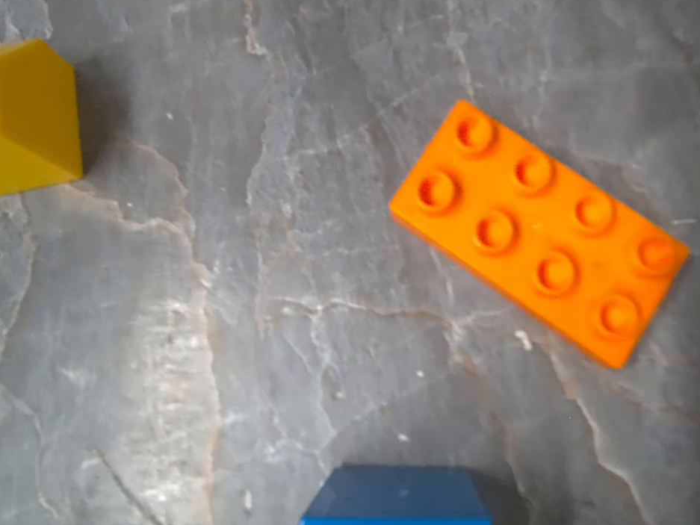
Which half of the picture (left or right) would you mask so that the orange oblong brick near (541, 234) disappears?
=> right
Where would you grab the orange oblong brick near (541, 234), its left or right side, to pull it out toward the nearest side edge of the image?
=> right
